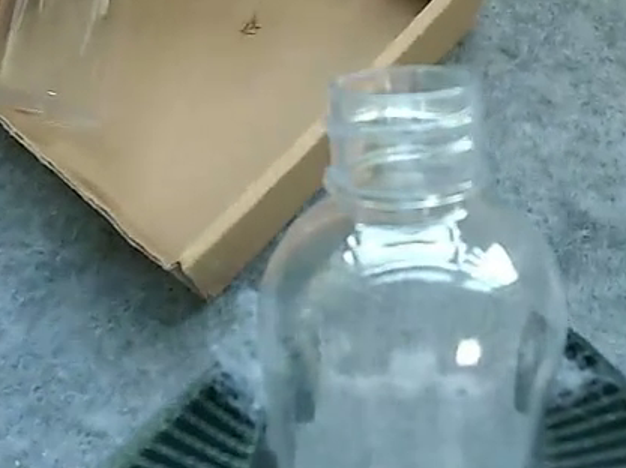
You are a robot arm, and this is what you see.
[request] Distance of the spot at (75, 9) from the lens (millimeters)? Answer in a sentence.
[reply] The spot at (75, 9) has a depth from the camera of 281 mm.
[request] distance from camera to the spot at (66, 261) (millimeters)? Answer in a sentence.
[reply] From the viewpoint of this photo, the spot at (66, 261) is 246 mm away.
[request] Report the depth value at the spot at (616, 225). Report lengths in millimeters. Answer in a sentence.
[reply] The spot at (616, 225) has a depth from the camera of 237 mm.
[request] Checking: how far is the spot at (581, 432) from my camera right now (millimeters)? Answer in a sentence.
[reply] The z-distance from the camera to the spot at (581, 432) is 93 mm.
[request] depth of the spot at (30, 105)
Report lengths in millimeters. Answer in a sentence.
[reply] The spot at (30, 105) has a depth from the camera of 266 mm.
